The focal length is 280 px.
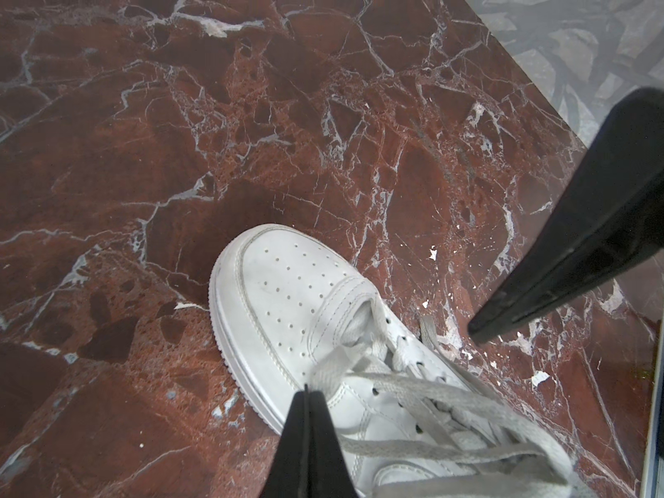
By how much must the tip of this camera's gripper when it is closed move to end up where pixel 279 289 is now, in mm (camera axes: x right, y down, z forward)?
(-21, -29, 62)

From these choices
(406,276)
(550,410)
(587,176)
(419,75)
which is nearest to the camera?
(587,176)

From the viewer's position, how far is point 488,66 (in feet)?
1.468

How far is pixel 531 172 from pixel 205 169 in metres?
0.422

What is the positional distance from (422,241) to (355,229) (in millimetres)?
76

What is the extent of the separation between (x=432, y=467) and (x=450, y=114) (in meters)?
0.363

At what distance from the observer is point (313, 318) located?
152mm

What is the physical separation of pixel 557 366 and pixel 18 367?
1.468 ft

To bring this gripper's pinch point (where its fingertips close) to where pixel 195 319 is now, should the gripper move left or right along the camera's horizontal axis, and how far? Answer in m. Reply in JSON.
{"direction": "left", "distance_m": 0.084}

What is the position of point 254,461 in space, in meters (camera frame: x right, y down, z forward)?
(-0.050, 0.126, 0.174)

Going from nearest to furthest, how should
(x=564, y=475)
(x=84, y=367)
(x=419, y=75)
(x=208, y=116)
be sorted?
1. (x=564, y=475)
2. (x=84, y=367)
3. (x=208, y=116)
4. (x=419, y=75)

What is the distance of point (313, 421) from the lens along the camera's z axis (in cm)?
7.7

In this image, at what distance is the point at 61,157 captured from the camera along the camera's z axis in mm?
173

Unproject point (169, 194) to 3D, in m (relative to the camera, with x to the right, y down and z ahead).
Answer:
(-0.120, -0.038, 0.197)

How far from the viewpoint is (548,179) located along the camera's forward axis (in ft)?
1.374

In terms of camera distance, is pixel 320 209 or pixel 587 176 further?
pixel 320 209

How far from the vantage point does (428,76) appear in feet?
1.232

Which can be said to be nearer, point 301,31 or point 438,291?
point 438,291

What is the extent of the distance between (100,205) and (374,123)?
0.261 m

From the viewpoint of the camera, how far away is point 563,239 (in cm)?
8.7

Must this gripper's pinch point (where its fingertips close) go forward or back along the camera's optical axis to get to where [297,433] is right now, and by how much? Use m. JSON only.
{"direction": "back", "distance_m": 0.021}

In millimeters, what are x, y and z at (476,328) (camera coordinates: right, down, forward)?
(49, 25, 100)

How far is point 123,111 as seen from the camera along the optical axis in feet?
0.653

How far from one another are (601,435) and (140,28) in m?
0.570

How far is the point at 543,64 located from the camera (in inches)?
20.96

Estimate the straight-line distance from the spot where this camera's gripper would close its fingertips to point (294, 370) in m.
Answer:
0.062

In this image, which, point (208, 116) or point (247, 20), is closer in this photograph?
point (208, 116)
